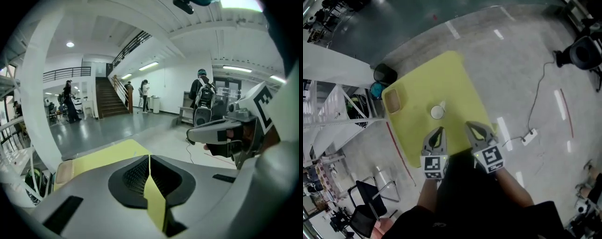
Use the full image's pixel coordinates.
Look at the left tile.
How far off is the staircase near <109, 95> from whoever took this picture? Use meters.

3.52m.

Let me know the depth of pixel <170, 97>. Use meters.

2.95m.

how far away is pixel <148, 90> from the camera in this shot
Use meters.

3.71m.

